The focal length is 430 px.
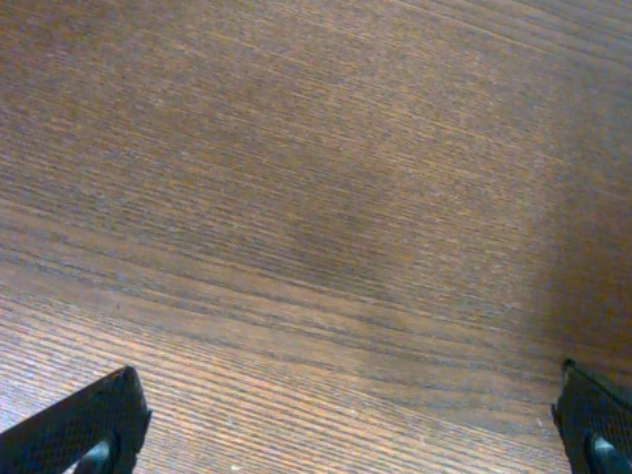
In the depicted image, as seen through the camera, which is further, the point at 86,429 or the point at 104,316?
the point at 104,316

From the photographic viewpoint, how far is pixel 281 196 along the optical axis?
177 mm

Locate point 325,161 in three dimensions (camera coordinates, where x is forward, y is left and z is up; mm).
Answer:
(180, -5, 32)

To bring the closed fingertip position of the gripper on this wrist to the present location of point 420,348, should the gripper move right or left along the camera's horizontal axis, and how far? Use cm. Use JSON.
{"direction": "right", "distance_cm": 3.3}

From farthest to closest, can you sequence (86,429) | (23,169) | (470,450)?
(23,169) > (470,450) > (86,429)

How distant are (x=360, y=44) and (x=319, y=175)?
0.219ft

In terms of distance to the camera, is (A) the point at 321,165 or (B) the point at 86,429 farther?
(A) the point at 321,165

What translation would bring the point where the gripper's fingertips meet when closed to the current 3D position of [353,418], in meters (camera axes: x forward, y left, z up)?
(0.062, -0.006, -0.033)

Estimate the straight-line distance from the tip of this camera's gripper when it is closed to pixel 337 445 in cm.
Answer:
7.4

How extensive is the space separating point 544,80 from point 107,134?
19.4 centimetres

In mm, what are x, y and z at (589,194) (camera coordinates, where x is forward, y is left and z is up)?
(176, -119, 19)

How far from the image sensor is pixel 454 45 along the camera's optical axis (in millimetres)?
193

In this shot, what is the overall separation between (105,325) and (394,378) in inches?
4.32

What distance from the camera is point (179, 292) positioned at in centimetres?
16.9

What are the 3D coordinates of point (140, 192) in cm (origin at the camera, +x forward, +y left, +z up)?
(17.8, 7.0, 1.8)

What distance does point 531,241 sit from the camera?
171mm

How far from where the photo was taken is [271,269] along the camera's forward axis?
0.17 meters

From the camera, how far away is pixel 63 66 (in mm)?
191

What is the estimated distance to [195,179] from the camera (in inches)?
7.04

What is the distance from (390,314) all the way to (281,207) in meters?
0.06

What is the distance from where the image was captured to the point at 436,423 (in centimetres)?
15.6

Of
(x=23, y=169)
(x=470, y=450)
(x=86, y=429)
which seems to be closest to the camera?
(x=86, y=429)

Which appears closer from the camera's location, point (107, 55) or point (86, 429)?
point (86, 429)

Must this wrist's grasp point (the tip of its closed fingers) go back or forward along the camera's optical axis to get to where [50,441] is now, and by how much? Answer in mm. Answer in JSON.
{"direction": "back", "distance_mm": 24}

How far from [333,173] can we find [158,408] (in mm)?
111

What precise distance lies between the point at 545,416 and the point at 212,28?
21.4 cm

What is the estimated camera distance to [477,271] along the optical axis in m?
0.17
